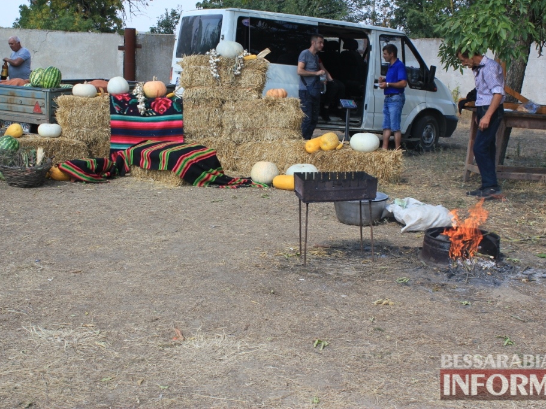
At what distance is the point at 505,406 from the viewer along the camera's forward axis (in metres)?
3.25

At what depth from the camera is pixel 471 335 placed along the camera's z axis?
4001 mm

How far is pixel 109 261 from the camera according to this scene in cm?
529

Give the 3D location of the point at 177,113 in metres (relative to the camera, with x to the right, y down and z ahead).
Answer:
(-1.62, -1.53, 9.84)

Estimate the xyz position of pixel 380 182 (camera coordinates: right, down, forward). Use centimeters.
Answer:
(165, -33, 905)

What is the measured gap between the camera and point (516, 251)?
19.4ft

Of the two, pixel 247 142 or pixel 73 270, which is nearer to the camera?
pixel 73 270

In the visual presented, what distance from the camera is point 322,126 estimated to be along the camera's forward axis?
11978 millimetres

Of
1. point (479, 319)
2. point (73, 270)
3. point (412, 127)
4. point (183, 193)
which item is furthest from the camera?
point (412, 127)

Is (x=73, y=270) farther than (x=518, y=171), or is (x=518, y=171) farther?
(x=518, y=171)

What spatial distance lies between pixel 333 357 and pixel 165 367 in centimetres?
104

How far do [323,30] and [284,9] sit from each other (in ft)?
29.2

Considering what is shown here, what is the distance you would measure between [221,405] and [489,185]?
6188mm

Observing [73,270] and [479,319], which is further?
[73,270]

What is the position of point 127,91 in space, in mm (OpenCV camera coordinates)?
(-2486, -1931, 10001)

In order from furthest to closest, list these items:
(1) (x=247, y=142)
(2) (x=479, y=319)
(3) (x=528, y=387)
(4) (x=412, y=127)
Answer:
(4) (x=412, y=127), (1) (x=247, y=142), (2) (x=479, y=319), (3) (x=528, y=387)

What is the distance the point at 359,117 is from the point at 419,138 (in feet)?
4.41

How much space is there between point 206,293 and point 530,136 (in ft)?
46.6

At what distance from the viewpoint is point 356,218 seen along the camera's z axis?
6.73 metres

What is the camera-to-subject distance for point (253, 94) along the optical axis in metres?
10.00

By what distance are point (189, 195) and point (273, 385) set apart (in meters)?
4.99

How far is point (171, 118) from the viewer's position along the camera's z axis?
385 inches

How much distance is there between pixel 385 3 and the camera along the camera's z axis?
26961mm
